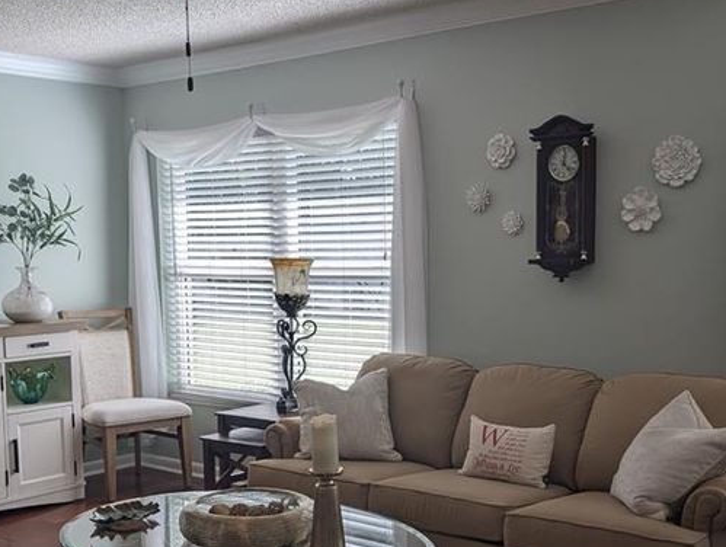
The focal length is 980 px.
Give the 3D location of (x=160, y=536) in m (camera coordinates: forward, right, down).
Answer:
(3.20, -0.66, 0.87)

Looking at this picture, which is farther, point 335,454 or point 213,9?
point 213,9

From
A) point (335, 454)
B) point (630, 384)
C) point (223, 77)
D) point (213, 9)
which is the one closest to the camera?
point (335, 454)

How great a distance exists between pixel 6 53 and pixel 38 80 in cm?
31

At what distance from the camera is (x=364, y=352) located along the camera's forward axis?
5.45m

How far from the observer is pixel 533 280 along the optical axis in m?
4.64

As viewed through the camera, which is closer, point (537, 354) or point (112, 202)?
point (537, 354)

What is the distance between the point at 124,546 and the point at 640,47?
2.96m

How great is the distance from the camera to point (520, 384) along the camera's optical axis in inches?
170

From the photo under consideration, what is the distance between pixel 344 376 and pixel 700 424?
2368mm

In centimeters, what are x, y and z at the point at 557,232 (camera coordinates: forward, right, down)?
(448, 89, -19)

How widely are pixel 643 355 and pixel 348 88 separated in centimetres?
223

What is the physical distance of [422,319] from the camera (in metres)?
5.04

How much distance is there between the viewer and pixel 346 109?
5.37 metres

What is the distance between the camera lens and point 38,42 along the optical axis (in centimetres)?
567

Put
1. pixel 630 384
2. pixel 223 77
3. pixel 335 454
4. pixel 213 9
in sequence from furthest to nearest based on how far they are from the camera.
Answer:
pixel 223 77 → pixel 213 9 → pixel 630 384 → pixel 335 454

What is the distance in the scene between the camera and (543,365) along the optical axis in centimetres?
450

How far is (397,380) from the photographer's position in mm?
4694

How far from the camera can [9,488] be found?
18.1 feet

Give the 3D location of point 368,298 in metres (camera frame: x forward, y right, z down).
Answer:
(5.43, 0.03, 0.14)

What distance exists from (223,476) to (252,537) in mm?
2628

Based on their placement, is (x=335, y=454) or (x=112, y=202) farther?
(x=112, y=202)

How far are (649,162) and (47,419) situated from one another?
3.63 meters
